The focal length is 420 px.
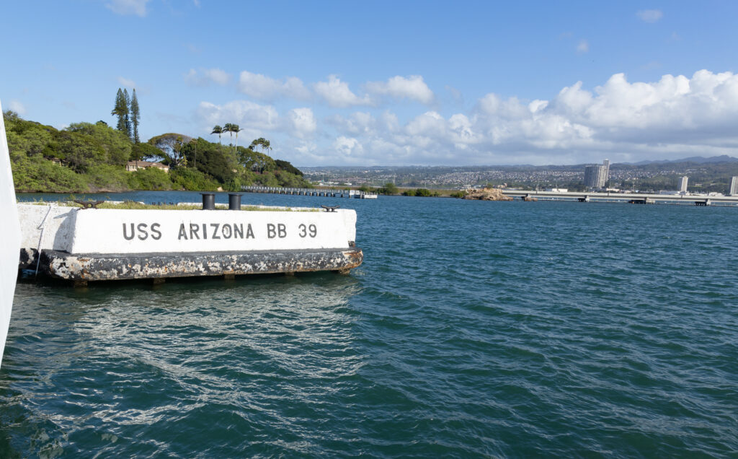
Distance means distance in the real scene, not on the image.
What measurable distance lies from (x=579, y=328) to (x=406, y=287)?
512cm

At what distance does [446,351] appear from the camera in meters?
8.18

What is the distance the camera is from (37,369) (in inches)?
256

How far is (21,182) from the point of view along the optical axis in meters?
55.9

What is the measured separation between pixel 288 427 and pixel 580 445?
3741 millimetres

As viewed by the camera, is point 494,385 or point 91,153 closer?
point 494,385

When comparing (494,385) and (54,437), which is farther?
(494,385)

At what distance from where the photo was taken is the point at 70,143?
71.1m

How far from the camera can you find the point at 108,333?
319 inches

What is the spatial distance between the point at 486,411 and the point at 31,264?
38.3 ft

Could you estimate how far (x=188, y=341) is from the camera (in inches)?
313

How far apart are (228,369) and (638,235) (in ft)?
125

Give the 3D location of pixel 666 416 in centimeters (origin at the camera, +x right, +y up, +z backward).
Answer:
(439, -275, -615)

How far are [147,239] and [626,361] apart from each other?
37.5 feet

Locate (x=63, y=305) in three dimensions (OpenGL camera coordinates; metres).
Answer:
(-7.00, -1.74, -9.52)

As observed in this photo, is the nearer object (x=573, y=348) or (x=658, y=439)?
(x=658, y=439)

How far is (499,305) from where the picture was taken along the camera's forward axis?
1159 centimetres

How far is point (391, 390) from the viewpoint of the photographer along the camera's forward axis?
255 inches

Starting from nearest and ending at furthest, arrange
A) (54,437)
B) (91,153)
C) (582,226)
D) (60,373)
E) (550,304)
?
(54,437), (60,373), (550,304), (582,226), (91,153)

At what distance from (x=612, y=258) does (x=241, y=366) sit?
20.5m

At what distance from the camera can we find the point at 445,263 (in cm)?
1791

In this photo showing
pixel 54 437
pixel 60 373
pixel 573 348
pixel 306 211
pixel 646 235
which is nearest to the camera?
pixel 54 437

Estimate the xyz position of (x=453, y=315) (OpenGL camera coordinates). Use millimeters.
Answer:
(2131, -2167, -10469)
